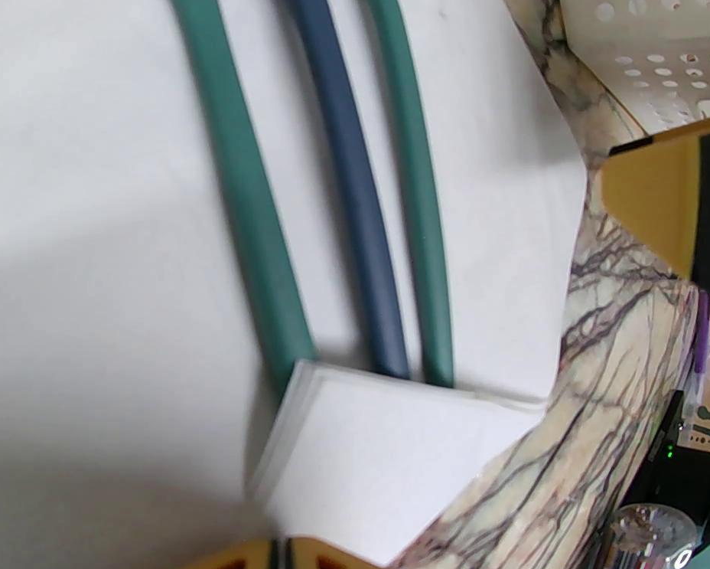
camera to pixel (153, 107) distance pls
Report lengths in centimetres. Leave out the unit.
7.0

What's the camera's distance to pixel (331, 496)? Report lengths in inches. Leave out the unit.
3.7

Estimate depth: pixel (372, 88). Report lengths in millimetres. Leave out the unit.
100

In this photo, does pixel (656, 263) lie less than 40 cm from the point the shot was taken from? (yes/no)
Yes

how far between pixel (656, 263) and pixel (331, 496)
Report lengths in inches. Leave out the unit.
11.3

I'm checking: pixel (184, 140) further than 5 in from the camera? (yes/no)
No

